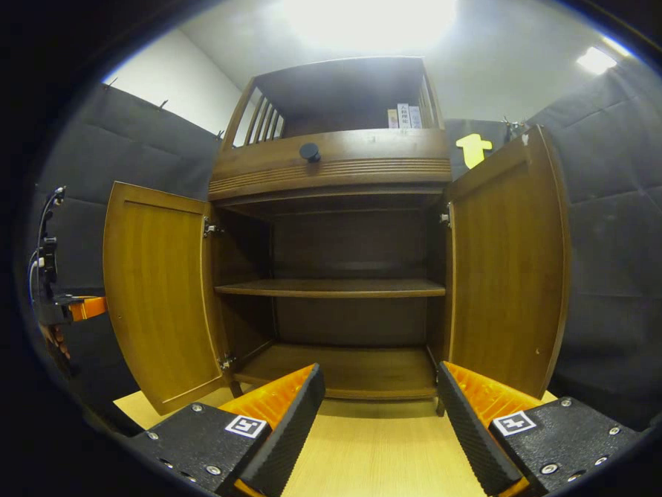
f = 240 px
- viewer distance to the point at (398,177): 44.8 centimetres
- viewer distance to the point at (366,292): 45.0 centimetres
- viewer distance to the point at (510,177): 21.7 centimetres
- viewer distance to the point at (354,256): 79.2 centimetres
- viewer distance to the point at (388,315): 78.9 centimetres
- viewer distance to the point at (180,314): 42.0 centimetres
